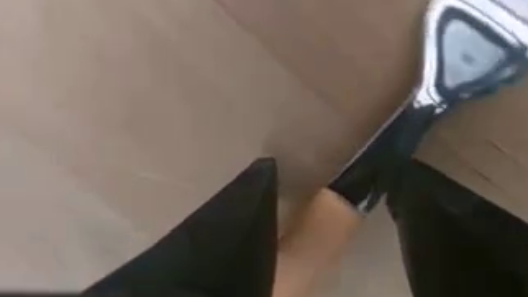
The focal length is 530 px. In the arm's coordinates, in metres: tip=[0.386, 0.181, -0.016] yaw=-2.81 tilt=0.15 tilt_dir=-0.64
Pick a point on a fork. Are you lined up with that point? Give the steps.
Fork: pixel (477, 45)
Where the gripper would land: (339, 183)
Offset right in the picture ~ 0.023 m
Offset up in the picture ~ 0.030 m
Picture right, in the arm's axes = (cos(yaw), sin(yaw)) = (cos(-2.81), sin(-2.81)) = (-0.946, -0.326)
Picture up, in the arm's axes = (-sin(yaw), cos(yaw)) = (0.326, -0.946)
Move = offset right * picture right + offset up * picture up = 0.023 * (-0.946, -0.326) + 0.030 * (0.326, -0.946) = (-0.012, -0.036) m
New position = tip + move = (0.386, 0.181) + (-0.012, -0.036) = (0.374, 0.145) m
Distance to move = sqrt((-0.012)**2 + (-0.036)**2) = 0.038 m
Lined up (within 0.02 m)? 0.038 >= 0.02, so no
